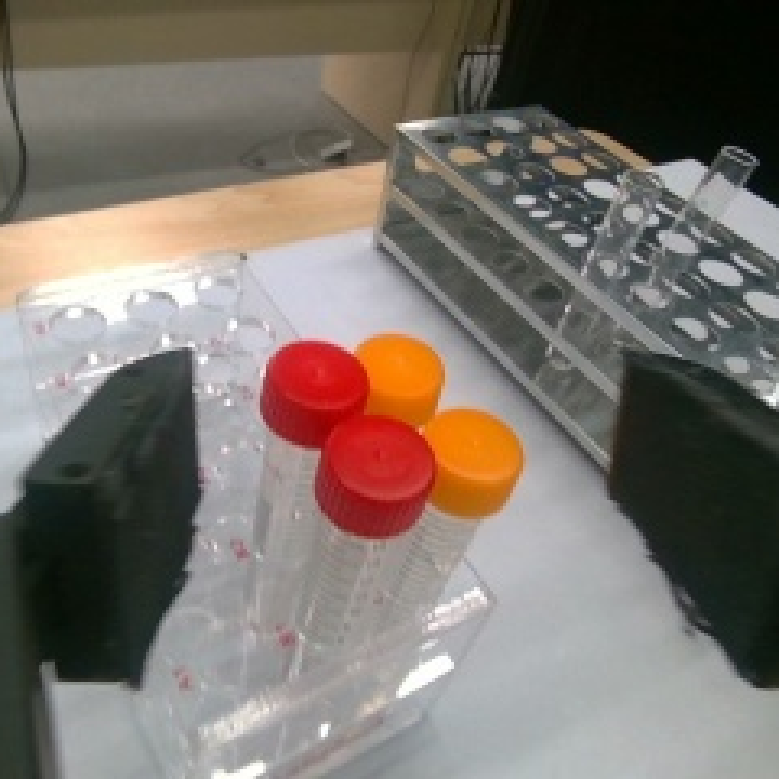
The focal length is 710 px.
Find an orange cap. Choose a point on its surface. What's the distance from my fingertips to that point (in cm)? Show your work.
Where the fingertips would meet: pixel (396, 402), depth ≈ 11.2 cm
Orange cap: pixel (478, 456), depth ≈ 13.7 cm
Forward = object depth - fingertip depth = 13.7 - 11.2 = 2.5 cm
Right of the fingertips ≈ 1.8 cm
Down from the fingertips ≈ 1.1 cm
Total distance = √(forward² + right² + down²) = √(2.5² + 1.8² + 1.1²) = 3.3 cm
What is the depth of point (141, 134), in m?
1.938
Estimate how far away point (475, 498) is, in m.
0.135
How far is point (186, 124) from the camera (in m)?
2.021
